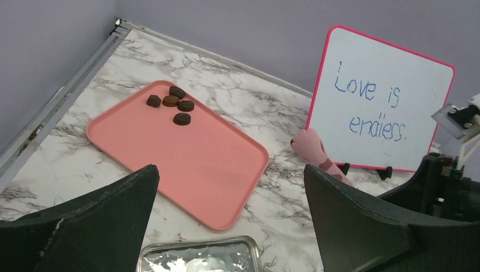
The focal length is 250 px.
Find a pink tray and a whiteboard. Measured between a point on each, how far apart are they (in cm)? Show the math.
Pink tray: at (210, 161), depth ~ 48.2 cm
Whiteboard: at (382, 88), depth ~ 58.1 cm
Offset across the image ~ 42.9 cm
Depth offset = 58.1 - 48.2 = 9.9 cm
Distance = sqrt(offset across the image**2 + depth offset**2) = sqrt(42.9**2 + 9.9**2) = 44.0 cm
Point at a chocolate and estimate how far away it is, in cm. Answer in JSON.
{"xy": [182, 118], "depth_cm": 50.2}
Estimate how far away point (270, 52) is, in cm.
70.6
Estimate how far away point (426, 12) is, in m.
0.595
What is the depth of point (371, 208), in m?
0.081
